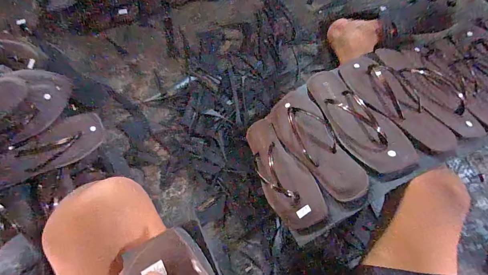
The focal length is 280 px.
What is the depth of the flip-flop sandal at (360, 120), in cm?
51.1
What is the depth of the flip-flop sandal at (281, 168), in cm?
53.3
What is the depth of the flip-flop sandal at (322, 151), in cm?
52.5
